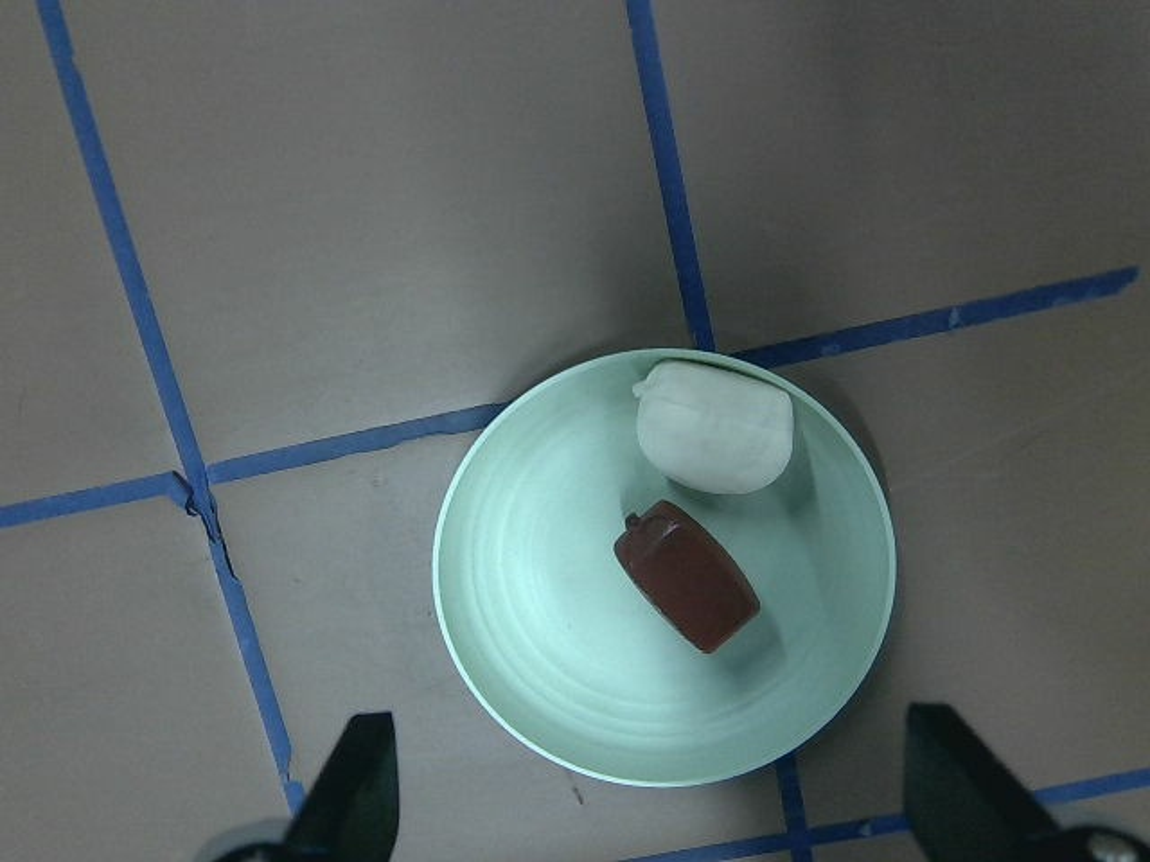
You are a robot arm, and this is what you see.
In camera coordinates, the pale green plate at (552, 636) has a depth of 388 mm.
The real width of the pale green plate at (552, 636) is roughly 197 mm.
